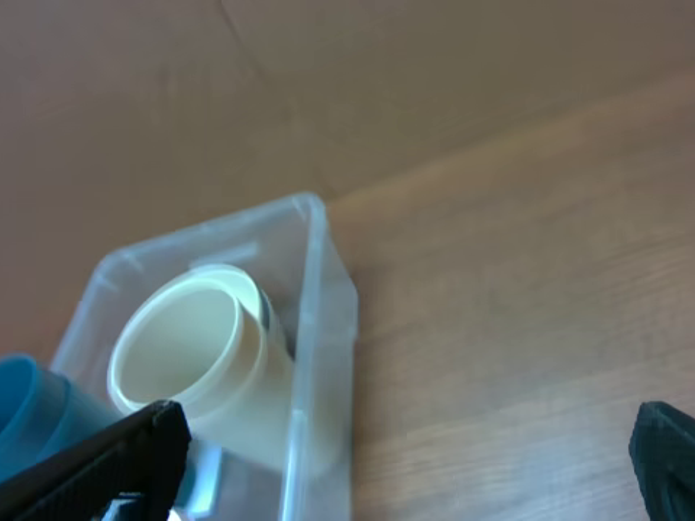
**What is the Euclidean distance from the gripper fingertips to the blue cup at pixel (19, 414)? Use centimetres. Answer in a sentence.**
The distance separating the blue cup at pixel (19, 414) from the fingertips is 34.4 centimetres.

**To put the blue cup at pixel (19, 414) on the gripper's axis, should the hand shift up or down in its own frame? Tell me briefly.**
Go down.

